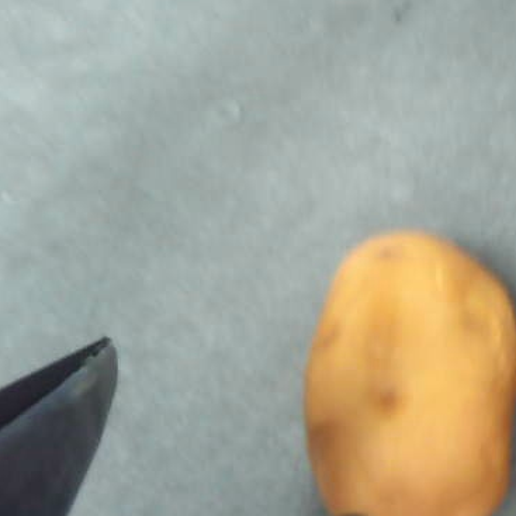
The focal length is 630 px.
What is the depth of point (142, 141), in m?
0.29
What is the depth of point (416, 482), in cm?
15.6
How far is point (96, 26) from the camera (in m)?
0.34
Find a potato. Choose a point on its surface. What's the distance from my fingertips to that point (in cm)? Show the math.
Where the fingertips would meet: pixel (345, 355), depth: about 13.4 cm
Potato: pixel (414, 369), depth: about 16.2 cm
Forward = object depth - fingertip depth = 16.2 - 13.4 = 2.8 cm
Right of the fingertips: about 1.8 cm
Down from the fingertips: about 0.9 cm
Distance = sqrt(forward^2 + right^2 + down^2) = sqrt(2.8^2 + 1.8^2 + 0.9^2) = 3.4 cm
